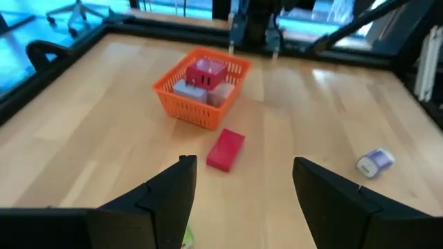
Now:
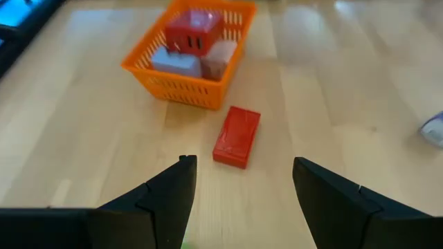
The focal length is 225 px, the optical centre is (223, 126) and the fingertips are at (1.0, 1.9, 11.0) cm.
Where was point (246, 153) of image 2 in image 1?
[230, 162]
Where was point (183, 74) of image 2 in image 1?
[194, 100]
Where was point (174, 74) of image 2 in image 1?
[188, 99]
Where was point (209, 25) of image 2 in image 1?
[217, 70]
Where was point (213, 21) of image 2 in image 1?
[220, 68]
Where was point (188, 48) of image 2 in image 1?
[201, 83]
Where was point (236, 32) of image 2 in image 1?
[235, 78]
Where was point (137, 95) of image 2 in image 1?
[154, 111]
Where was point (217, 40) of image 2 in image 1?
[221, 81]
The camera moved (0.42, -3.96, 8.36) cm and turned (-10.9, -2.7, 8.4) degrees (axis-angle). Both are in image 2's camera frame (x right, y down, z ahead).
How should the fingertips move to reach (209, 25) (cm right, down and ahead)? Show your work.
Match in image 1: (217, 70)
Lens distortion: small
Without the rotation = (217, 70) rotated by (10.9, 2.7, -8.4) degrees = (216, 23)
Disparity in x = 216 - 209 = 7 px, too small to triangulate
Estimated depth: about 23.2 cm
Right of the camera = (x - centre x) * depth / focal length = (209 - 223) * 23.2 / 225 = -1.4 cm
Down from the camera = (y - centre y) * depth / focal length = (25 - 126) * 23.2 / 225 = -10.4 cm
From the fingertips = (right, down, depth) - fingertips = (-1.4, -10.4, 23.2) - (1.0, 1.9, 11.0) = (-2.4, -12.3, 12.2) cm
Between the fingers? no
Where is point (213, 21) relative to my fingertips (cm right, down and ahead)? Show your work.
Match in image 1: (220, 68)
Lens distortion: small
Without the rotation = (220, 68) rotated by (10.9, 2.7, -8.4) degrees = (218, 20)
Disparity in x = 218 - 213 = 5 px, too small to triangulate
Estimated depth: about 24.3 cm
Right of the camera = (x - centre x) * depth / focal length = (213 - 223) * 24.3 / 225 = -1.1 cm
Down from the camera = (y - centre y) * depth / focal length = (21 - 126) * 24.3 / 225 = -11.3 cm
From the fingertips = (right, down, depth) - fingertips = (-1.1, -11.3, 24.3) - (1.0, 1.9, 11.0) = (-2.1, -13.2, 13.3) cm
Between the fingers? no
